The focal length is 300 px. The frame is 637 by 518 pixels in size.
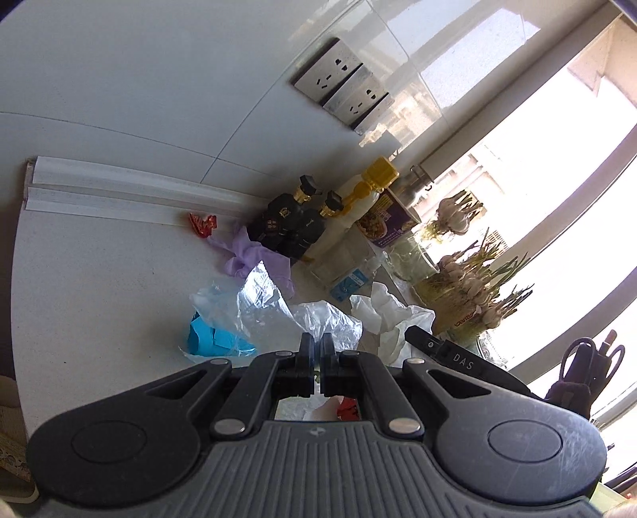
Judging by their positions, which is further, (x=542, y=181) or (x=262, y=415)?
(x=542, y=181)

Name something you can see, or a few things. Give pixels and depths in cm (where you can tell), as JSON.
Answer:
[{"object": "white counter", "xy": [99, 287], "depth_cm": 25.3}, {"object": "red candy wrapper", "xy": [202, 224], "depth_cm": 41.8}, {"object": "blue scrap", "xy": [211, 339], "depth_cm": 26.7}, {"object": "white tissue", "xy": [391, 315]}, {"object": "purple glove", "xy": [254, 255]}, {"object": "crumpled clear plastic bag", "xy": [274, 309]}]

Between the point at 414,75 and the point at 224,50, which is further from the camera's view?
the point at 414,75

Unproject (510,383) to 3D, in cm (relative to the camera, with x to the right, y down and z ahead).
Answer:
(12.6, 7.4, 15.3)

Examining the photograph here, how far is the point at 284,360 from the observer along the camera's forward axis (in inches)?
3.89

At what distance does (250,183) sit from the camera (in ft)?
1.47

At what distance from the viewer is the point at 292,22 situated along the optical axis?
0.786 ft

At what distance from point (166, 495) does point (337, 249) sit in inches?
22.15

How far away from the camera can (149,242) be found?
341mm

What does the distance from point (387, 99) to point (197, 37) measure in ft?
1.01

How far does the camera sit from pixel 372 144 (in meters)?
0.51

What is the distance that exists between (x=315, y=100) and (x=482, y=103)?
446 mm

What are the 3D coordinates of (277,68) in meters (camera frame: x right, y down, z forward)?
(-0.049, -0.243, 0.290)

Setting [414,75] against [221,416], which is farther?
[414,75]

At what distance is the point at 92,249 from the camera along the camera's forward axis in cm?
26.7

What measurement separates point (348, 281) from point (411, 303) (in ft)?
0.42

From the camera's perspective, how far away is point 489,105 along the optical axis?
0.52 metres

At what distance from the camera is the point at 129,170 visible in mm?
296
